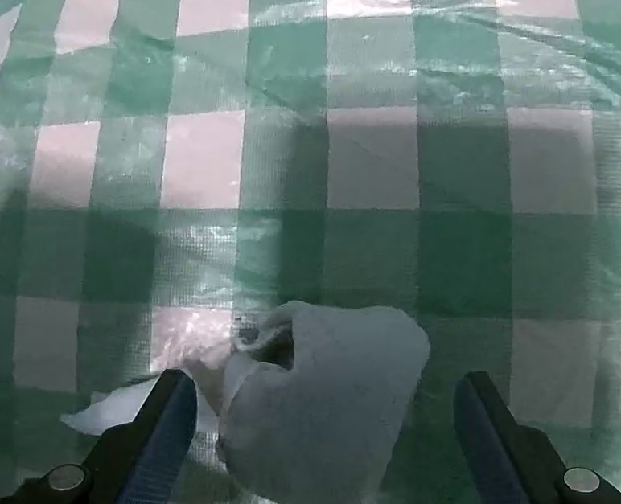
Q1. Depth of the green-checked tablecloth at x=589, y=188 from the viewer? I need it in inches. A rough figure will do. Spell it out.
A1. Six inches.

Q2. Tell me the distance between the green-checked tablecloth at x=589, y=188 and the folded grey cloth at x=323, y=421. I need it in inches. A rough figure will do. Spell it out.
A2. Four inches.

Q3. I'd like the distance from the camera to pixel x=535, y=484. I need it in inches. A rough figure will do. Spell it out.
A3. Three inches.

Q4. Judging by depth only, is the folded grey cloth at x=323, y=421 nearer to the viewer than pixel x=215, y=133? Yes or no?
A4. Yes.

Q5. Depth reading at pixel x=229, y=297? I need it in inches. A rough figure will do. Spell it out.
A5. Six inches.

Q6. Is it pixel x=462, y=298 or pixel x=491, y=423 that's farther from the camera?
A6. Pixel x=462, y=298.

